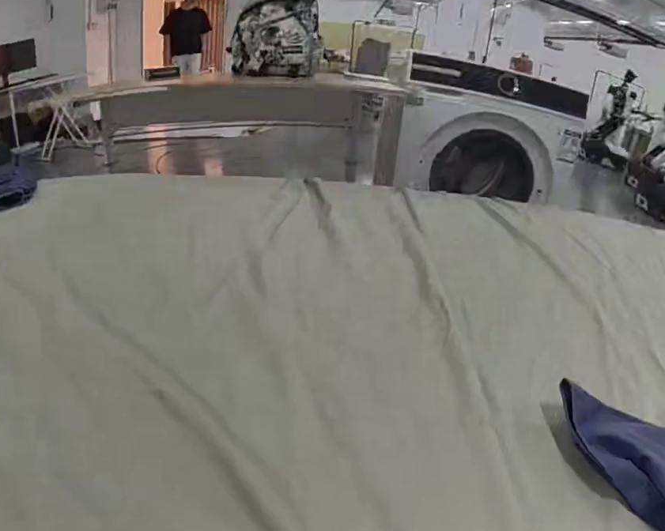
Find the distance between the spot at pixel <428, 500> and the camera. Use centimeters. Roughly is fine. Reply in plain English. The spot at pixel <428, 500> is at a depth of 25 centimeters.
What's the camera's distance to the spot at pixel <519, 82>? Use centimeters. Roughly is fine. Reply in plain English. The distance between the lens and the spot at pixel <519, 82> is 126 centimeters.
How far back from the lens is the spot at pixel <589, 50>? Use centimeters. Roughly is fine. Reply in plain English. The distance from the camera to the spot at pixel <589, 50> is 620 centimeters.
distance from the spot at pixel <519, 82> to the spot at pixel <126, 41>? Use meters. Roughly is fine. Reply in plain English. The Euclidean distance from the spot at pixel <519, 82> to the spot at pixel <126, 41> measures 5.88 meters.
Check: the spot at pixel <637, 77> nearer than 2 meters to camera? Nope.
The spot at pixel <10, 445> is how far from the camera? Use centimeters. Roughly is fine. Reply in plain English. The distance from the camera to the spot at pixel <10, 445> is 25 centimeters.
